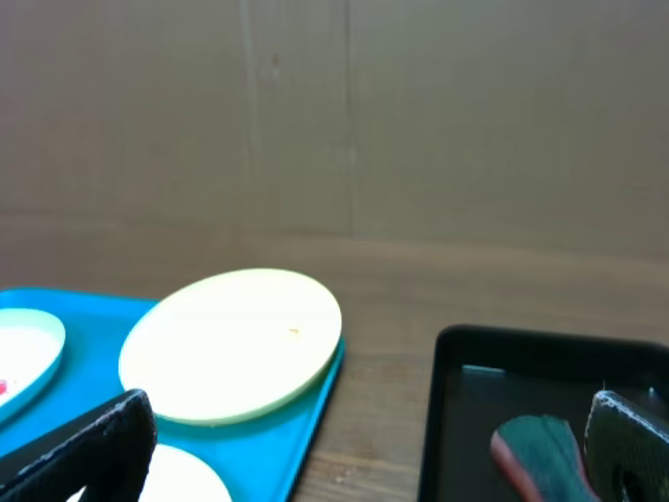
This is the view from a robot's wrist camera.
Question: Which has the larger depth value, point (439, 56) or point (25, 62)?
Answer: Point (25, 62).

Question: Which has the larger depth value, point (530, 202) or point (200, 441)?
Answer: Point (530, 202).

Question: Which has the larger depth value, point (222, 463) or point (414, 48)?
Answer: Point (414, 48).

Question: how far away is point (297, 144) from the camera in this shot
Answer: 0.631 m.

